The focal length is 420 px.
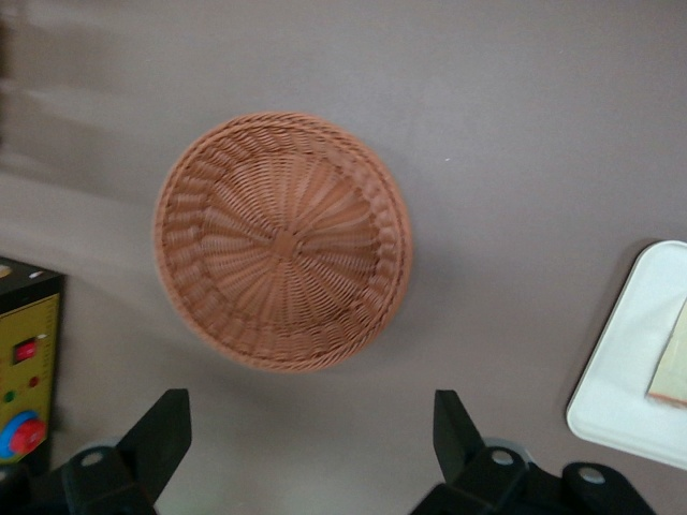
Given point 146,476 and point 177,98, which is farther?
point 177,98

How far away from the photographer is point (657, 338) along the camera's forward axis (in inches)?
19.48

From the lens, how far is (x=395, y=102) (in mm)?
467

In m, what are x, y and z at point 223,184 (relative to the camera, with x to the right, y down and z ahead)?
(-0.145, -0.094, 0.493)

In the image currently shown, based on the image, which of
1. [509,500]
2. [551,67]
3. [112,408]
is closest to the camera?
[509,500]

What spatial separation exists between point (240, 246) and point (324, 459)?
31.9cm

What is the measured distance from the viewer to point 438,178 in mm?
481

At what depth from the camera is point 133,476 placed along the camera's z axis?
0.110 metres

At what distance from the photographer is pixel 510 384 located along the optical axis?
20.80 inches

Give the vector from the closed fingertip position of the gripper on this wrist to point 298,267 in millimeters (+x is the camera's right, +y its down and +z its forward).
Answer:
(-45, -47, 342)

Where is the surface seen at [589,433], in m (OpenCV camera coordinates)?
(0.310, 0.218, 0.527)

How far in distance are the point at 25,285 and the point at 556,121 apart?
0.637m

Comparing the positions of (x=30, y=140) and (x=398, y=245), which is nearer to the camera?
(x=398, y=245)

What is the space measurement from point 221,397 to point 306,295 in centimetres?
20.0

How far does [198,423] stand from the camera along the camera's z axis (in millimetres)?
585

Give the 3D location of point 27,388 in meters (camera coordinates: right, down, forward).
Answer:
(-0.407, 0.161, 0.529)

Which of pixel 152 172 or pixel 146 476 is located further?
pixel 152 172

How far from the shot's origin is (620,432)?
0.525m

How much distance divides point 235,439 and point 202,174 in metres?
0.367

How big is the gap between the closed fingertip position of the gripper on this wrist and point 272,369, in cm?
34.7

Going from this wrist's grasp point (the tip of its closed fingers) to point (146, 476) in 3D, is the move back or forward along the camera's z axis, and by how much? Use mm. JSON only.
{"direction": "back", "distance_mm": 47}

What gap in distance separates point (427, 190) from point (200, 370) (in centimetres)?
38.3

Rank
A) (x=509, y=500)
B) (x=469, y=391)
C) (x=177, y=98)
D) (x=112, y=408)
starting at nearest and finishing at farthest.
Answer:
(x=509, y=500) → (x=177, y=98) → (x=469, y=391) → (x=112, y=408)

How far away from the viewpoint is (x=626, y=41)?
1.418 ft

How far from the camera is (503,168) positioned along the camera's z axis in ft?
1.547

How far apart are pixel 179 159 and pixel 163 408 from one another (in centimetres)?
37.7

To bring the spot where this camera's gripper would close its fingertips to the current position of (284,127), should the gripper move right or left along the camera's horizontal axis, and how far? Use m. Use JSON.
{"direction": "left", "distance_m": 0.052}
